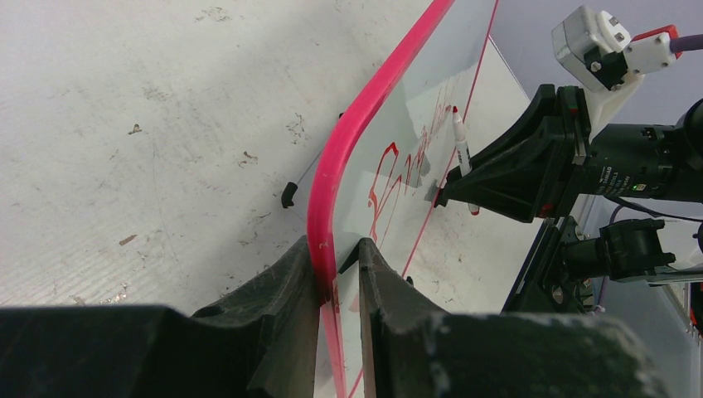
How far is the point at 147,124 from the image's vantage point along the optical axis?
298 mm

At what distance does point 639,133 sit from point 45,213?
42.1cm

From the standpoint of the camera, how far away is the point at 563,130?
0.788ft

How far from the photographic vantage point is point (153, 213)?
0.28 m

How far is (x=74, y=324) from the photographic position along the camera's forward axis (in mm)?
34

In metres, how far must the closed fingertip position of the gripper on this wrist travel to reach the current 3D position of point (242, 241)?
0.19

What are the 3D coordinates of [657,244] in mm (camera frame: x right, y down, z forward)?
(411, 54, 473)

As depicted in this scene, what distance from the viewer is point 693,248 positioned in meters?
0.45

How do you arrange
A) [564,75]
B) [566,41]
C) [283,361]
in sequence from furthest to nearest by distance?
[564,75] → [566,41] → [283,361]

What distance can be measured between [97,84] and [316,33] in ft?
0.81

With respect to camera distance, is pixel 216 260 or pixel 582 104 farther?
pixel 216 260

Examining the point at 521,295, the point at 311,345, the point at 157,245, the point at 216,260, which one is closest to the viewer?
the point at 311,345

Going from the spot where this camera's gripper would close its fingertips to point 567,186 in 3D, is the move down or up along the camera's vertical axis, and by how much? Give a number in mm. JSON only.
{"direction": "up", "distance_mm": 29}

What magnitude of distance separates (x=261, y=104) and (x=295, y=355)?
32.2 cm

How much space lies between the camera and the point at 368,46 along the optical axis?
1.577 ft

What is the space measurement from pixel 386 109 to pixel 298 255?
56 mm

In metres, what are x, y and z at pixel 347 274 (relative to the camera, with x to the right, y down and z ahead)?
(-0.001, 0.027, 0.138)

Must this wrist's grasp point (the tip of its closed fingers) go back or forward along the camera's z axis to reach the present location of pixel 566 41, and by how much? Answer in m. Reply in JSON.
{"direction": "forward", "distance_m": 0.066}

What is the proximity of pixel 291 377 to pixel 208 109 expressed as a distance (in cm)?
30.6

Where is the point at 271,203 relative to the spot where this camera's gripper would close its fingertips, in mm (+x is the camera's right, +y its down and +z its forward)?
(-69, -17, 190)

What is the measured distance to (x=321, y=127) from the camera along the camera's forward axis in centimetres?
39.8

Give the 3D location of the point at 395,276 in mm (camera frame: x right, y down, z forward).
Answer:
(13, 20, 98)

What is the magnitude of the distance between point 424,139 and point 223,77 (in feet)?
0.76

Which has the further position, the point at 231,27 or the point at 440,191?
the point at 440,191

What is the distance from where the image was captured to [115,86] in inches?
11.49

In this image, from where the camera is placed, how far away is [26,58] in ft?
0.86

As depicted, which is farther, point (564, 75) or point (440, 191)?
point (564, 75)
